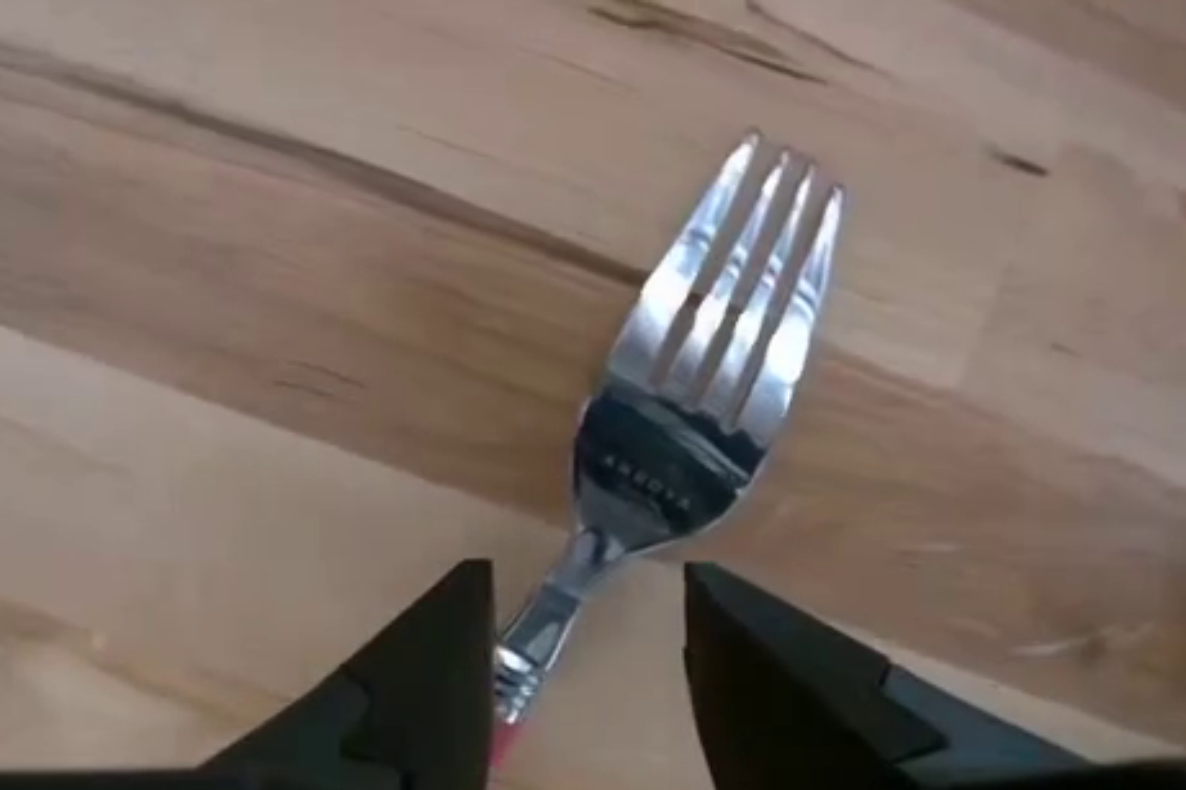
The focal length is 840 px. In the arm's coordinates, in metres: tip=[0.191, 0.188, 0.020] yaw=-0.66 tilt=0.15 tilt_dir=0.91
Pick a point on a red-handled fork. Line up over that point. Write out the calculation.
Red-handled fork: at (672, 474)
Going straight down, the gripper lands at: (583, 527)
Offset right in the image: about 0.014 m
Offset up in the image: about 0.010 m
Image right, in the arm's axes = (cos(yaw), sin(yaw)) = (cos(-0.66), sin(-0.66)) = (0.790, -0.613)
Image up, in the arm's axes = (-sin(yaw), cos(yaw)) = (0.613, 0.790)
Move = offset right * image right + offset up * image up = 0.014 * (0.790, -0.613) + 0.010 * (0.613, 0.790) = (0.017, -0.001) m
Goal = tip + move = (0.191, 0.188) + (0.017, -0.001) = (0.208, 0.187) m
Length of the move = sqrt(0.017^2 + (-0.001)^2) = 0.017 m
Lined up to begin with (within 0.02 m)? 0.017 < 0.02, so yes
